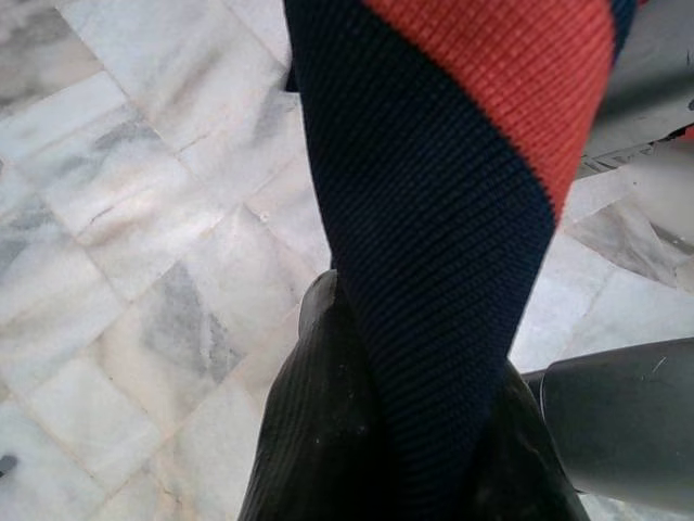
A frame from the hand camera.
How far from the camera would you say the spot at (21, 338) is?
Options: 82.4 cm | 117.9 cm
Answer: 82.4 cm
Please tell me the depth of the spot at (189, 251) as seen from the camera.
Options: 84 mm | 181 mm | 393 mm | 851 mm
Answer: 851 mm
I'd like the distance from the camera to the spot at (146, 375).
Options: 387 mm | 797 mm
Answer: 797 mm
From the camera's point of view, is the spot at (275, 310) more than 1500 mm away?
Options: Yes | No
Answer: No
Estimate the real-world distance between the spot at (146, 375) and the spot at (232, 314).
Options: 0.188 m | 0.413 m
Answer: 0.188 m
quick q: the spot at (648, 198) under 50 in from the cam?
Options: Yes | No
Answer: Yes
